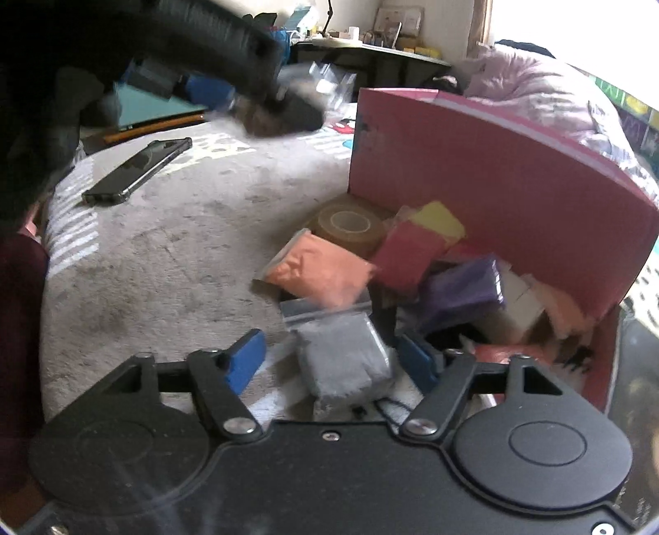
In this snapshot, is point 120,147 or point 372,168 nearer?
point 372,168

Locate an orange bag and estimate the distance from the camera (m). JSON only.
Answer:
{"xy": [317, 268], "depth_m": 0.178}

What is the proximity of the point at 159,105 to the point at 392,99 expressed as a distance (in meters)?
1.03

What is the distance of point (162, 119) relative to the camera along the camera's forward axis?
0.91 m

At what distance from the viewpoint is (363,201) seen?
284 millimetres

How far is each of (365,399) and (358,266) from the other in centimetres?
8.3

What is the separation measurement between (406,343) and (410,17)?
2.19 meters

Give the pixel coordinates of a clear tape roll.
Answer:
(348, 224)

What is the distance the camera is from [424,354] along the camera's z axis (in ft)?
0.33

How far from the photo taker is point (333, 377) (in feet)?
0.37

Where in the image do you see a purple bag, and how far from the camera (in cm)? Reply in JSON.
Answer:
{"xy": [461, 288], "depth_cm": 15.5}

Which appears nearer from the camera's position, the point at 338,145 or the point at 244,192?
the point at 244,192

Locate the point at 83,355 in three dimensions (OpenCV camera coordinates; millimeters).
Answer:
(-144, 52, 129)

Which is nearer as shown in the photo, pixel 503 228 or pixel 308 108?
pixel 308 108

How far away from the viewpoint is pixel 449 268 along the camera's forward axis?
0.607 feet

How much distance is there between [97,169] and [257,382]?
413 millimetres

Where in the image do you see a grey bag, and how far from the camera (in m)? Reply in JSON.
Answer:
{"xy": [342, 358], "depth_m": 0.119}

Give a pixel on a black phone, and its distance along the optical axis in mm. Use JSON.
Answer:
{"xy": [136, 171], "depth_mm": 296}

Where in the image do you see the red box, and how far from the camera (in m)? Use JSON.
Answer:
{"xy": [494, 173], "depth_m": 0.192}

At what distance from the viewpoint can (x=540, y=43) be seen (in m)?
1.01

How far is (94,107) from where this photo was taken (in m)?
0.08

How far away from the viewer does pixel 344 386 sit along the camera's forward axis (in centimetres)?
11.1

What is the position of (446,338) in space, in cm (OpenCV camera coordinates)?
(6.6, 4.1, 16.2)
